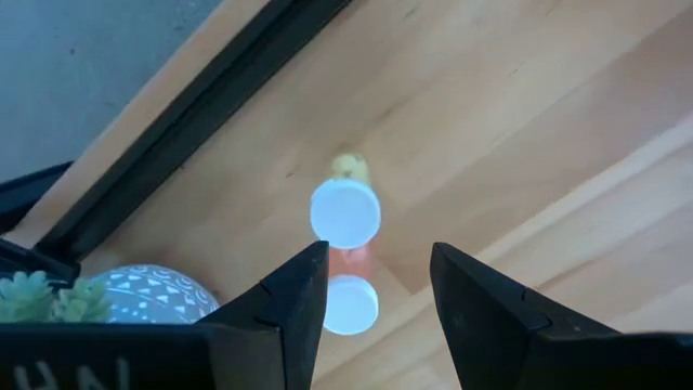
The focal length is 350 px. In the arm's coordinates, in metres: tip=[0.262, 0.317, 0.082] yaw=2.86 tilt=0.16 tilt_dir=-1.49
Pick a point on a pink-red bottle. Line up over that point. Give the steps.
Pink-red bottle: at (347, 295)
Where the gripper would land: (379, 241)
Offset right in the image: about -0.013 m
Offset up in the image: about -0.024 m
Image right, in the arm's axes = (cos(yaw), sin(yaw)) = (cos(2.86), sin(2.86)) = (-0.961, 0.278)
Image up, in the arm's axes = (-sin(yaw), cos(yaw)) = (-0.278, -0.961)
Move = offset right * image right + offset up * image up = -0.013 * (-0.961, 0.278) + (-0.024) * (-0.278, -0.961) = (0.019, 0.019) m
Target = tip + move = (0.262, 0.317) + (0.019, 0.019) = (0.281, 0.336) m
Length of the move = sqrt(0.019^2 + 0.019^2) = 0.027 m
Already lined up (within 0.02 m)? 0.027 >= 0.02, so no
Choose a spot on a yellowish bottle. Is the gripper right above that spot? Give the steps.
Yellowish bottle: at (345, 208)
Where the gripper would land: (379, 241)
Offset right in the image: about -0.012 m
Offset up in the image: about 0.012 m
Image right, in the arm's axes = (cos(yaw), sin(yaw)) = (cos(2.86), sin(2.86)) = (-0.961, 0.278)
Image up, in the arm's axes = (-sin(yaw), cos(yaw)) = (-0.278, -0.961)
Move = offset right * image right + offset up * image up = -0.012 * (-0.961, 0.278) + 0.012 * (-0.278, -0.961) = (0.008, -0.015) m
Target = tip + move = (0.262, 0.317) + (0.008, -0.015) = (0.270, 0.302) m
Length of the move = sqrt(0.008^2 + (-0.015)^2) = 0.017 m
Lined up (within 0.02 m)? 0.017 < 0.02, so yes
